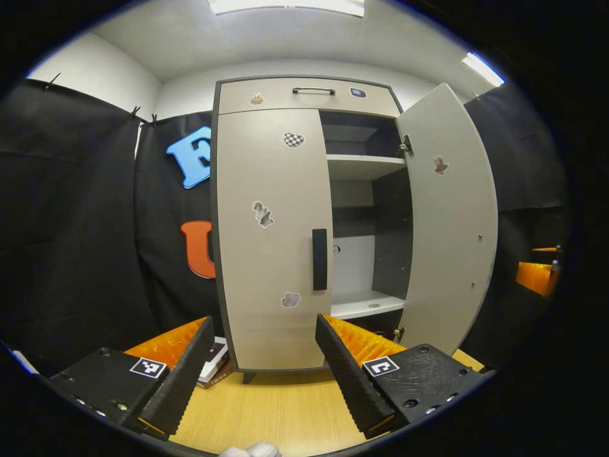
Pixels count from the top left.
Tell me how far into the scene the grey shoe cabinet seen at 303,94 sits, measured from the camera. 39.9 centimeters
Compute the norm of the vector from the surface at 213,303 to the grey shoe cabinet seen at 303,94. 95.6 centimeters
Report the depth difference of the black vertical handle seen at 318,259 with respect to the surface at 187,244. -37.9 centimeters
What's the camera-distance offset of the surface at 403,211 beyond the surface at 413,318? 9.6 centimeters
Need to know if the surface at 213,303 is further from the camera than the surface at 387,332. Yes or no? yes
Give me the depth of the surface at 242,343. 40.5 centimeters
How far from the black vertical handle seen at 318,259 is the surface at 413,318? 31.7 centimeters
